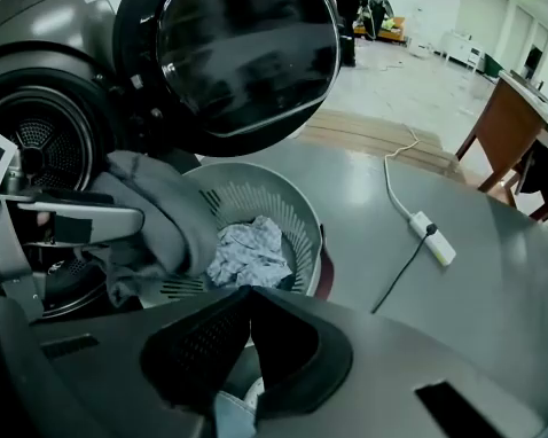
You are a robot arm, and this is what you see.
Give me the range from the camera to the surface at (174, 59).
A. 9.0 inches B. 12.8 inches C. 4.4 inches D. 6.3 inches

D

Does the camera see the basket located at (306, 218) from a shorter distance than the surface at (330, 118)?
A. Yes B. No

A

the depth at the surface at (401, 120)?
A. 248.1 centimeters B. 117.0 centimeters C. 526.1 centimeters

B

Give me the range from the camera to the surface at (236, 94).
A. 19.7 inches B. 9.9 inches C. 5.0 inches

B

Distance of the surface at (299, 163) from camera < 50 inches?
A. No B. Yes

B

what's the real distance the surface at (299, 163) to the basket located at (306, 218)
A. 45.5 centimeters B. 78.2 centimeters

A

